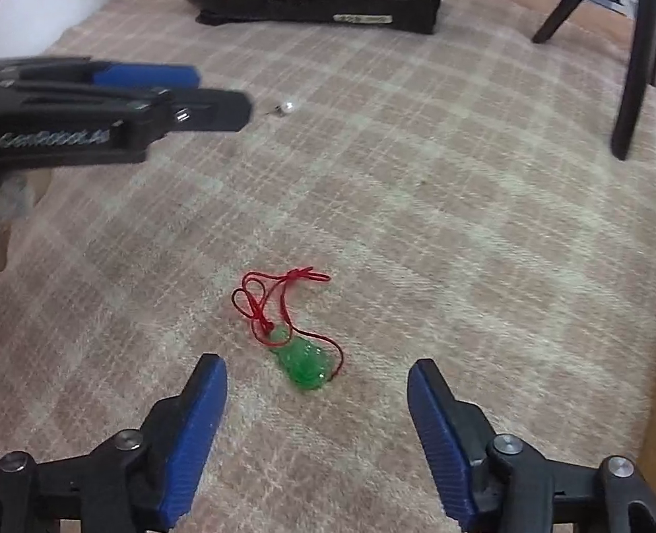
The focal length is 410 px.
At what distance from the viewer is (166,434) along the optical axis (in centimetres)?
7.8

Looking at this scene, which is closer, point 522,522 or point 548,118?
point 522,522

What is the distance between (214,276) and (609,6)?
55.0cm

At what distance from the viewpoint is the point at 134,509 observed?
0.187ft

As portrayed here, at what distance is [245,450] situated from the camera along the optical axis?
0.15 m

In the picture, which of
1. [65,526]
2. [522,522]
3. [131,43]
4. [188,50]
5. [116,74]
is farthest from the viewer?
[131,43]

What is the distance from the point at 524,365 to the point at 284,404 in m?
0.10

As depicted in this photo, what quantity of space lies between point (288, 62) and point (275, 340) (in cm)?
20.4

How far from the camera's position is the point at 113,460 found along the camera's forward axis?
6.7cm

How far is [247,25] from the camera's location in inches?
12.11

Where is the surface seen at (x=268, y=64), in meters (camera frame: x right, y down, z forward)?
(-0.042, -0.147, 0.269)

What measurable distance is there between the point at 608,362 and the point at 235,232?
188mm

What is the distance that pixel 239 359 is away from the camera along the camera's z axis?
16.5cm

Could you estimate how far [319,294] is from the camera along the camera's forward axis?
177 mm

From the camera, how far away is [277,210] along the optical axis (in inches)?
7.94

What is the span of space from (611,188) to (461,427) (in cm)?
18.9

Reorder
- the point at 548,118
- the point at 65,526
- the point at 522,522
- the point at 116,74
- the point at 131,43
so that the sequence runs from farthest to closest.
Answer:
1. the point at 131,43
2. the point at 548,118
3. the point at 116,74
4. the point at 65,526
5. the point at 522,522

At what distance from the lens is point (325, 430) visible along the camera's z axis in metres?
0.15

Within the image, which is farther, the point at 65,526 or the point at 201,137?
the point at 201,137

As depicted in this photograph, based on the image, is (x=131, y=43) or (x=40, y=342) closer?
(x=40, y=342)

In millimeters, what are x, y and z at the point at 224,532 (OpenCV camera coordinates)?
(-39, 104, 130)

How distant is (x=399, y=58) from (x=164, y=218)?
19.4cm

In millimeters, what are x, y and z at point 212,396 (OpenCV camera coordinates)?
(-30, 35, 101)
